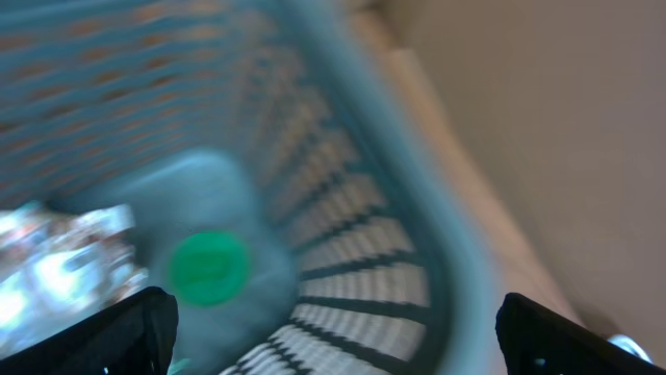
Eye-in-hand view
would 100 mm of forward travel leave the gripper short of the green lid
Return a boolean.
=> true
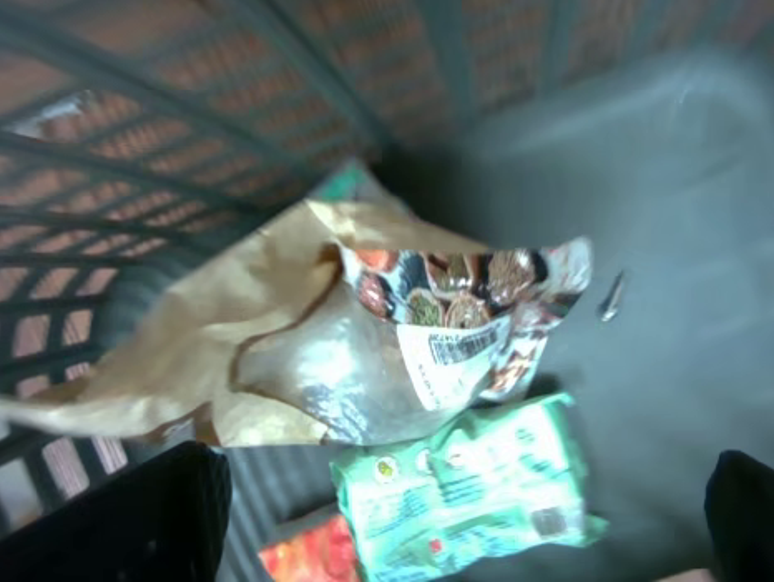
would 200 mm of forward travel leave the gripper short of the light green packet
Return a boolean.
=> false
